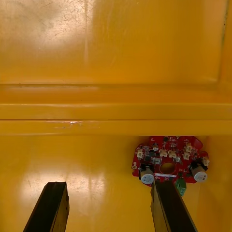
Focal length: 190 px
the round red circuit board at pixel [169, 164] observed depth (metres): 0.250
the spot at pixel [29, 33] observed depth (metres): 0.199
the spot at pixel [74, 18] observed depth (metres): 0.195
